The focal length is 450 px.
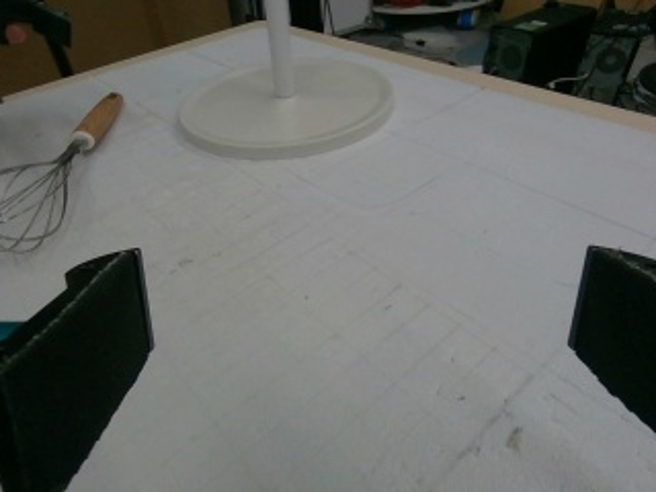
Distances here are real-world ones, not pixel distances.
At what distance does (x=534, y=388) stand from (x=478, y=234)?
0.105m

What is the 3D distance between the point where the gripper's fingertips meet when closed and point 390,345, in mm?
116

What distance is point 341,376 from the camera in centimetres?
20.6

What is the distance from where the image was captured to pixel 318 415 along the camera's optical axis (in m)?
0.192

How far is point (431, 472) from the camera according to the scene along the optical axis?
172 millimetres

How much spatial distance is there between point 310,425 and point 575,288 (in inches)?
6.12

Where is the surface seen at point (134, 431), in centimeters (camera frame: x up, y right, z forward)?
(-8.1, -8.4, 19.0)

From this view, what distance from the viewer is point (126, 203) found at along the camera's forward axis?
326 millimetres

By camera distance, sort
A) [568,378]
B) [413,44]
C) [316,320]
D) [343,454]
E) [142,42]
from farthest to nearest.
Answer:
[413,44] → [142,42] → [316,320] → [568,378] → [343,454]

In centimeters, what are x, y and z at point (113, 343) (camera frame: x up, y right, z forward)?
(-1.7, -3.8, 7.8)

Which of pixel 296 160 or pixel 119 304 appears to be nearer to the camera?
pixel 119 304

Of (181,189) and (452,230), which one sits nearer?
(452,230)

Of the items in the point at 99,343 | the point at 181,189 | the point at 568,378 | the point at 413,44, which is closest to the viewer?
the point at 99,343

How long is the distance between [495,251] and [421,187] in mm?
77

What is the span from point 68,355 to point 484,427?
167 millimetres

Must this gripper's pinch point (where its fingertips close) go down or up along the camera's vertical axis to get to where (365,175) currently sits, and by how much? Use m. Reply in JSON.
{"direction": "up", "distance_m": 0.059}

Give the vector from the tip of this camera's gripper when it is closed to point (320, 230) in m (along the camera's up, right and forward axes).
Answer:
(0.016, -0.009, 0.175)

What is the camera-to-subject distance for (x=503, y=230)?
277mm

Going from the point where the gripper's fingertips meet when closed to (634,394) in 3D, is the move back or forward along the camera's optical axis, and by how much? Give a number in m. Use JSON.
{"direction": "back", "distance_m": 0.033}

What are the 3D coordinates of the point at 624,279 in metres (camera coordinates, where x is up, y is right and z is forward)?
(-0.006, 0.052, 0.079)

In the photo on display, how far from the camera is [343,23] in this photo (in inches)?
96.71

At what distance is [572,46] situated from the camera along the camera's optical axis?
1.516 meters

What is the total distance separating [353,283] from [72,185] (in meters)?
0.253

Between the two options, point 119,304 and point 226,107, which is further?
point 226,107

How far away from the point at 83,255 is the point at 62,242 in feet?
0.083

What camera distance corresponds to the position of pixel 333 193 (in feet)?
1.042

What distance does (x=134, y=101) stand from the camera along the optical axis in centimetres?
47.6
